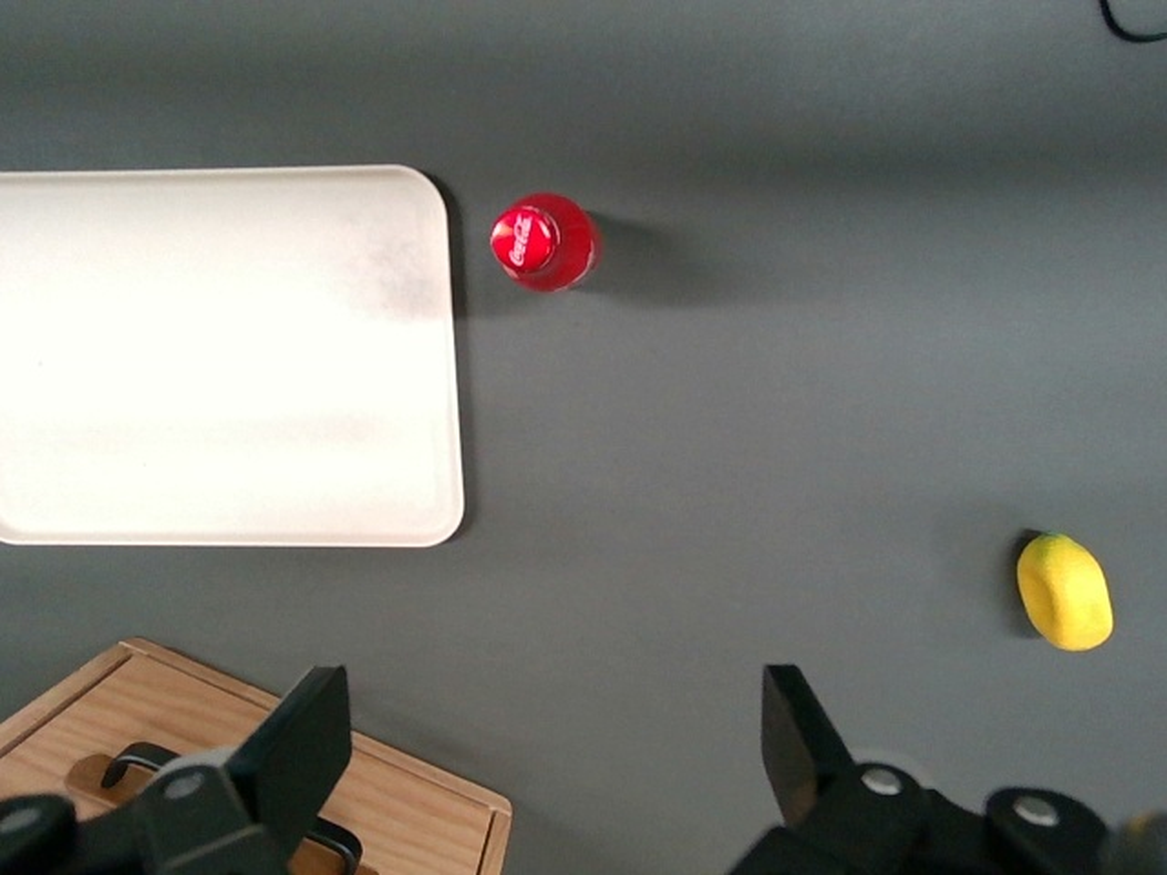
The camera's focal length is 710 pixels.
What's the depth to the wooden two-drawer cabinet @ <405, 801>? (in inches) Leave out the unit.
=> 20.4
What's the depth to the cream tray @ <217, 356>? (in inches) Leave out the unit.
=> 19.3
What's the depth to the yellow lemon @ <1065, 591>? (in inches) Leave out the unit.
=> 18.2
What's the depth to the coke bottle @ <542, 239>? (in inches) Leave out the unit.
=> 11.7
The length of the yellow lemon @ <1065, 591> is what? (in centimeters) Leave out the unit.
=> 8.3
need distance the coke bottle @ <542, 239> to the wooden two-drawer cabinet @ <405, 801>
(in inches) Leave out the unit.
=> 17.0
